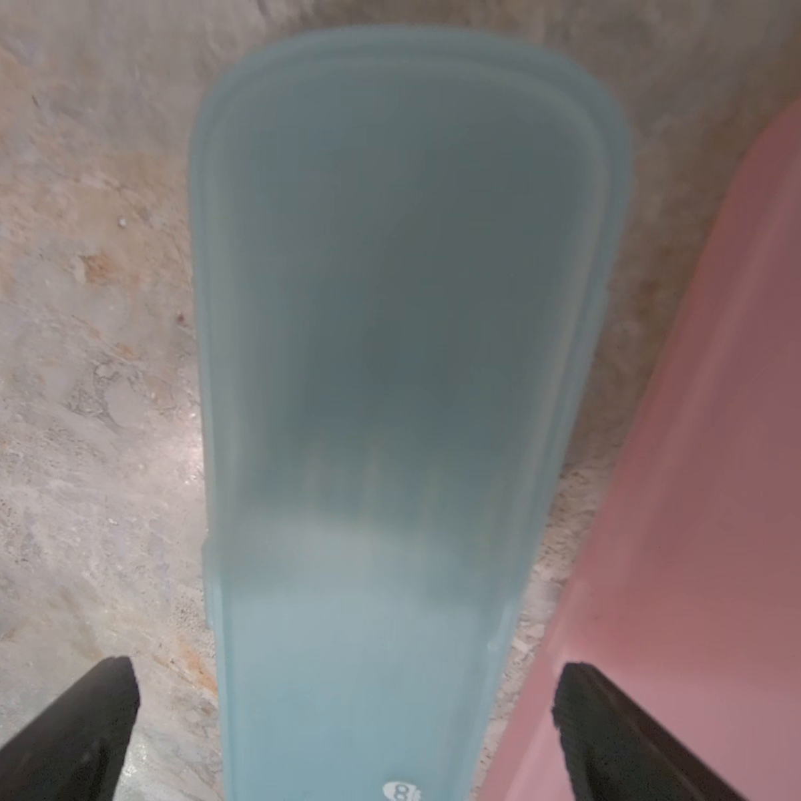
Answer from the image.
Does reaching the pink case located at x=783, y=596 mean moving the hand left or right?
A. right
B. left

A

Quick one: in the hand's frame, is the pink case up or down from the tool line, and how far?

up: 0.3 inches

Quick check: fingertips to the pink case, along the approach axis, how far?

0.5 inches

